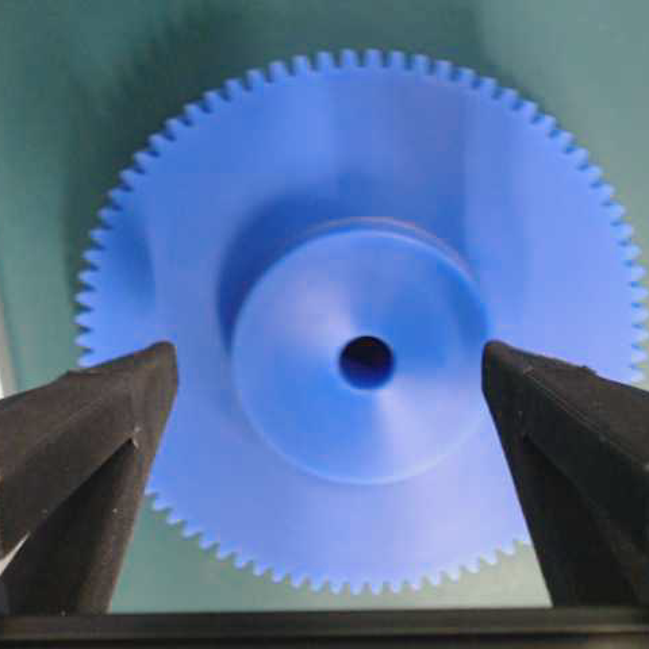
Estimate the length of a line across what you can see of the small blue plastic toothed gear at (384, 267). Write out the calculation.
Real span ≈ 12.5 cm
Edges: (201, 541), (503, 90)
Apparent span = √((503 - 201)² + (541 - 90)²) = 543 px
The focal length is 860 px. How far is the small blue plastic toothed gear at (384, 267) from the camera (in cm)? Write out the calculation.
Depth = focal length · real span / apparent span = 860 · 12.5 / 543 = 19.8 cm
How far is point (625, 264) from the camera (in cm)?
19.0
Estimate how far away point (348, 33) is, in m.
0.182
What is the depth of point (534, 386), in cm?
13.1
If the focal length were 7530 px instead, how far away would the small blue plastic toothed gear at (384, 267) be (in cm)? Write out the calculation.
Depth = focal length · real span / apparent span = 7530 · 12.5 / 543 = 173.3 cm
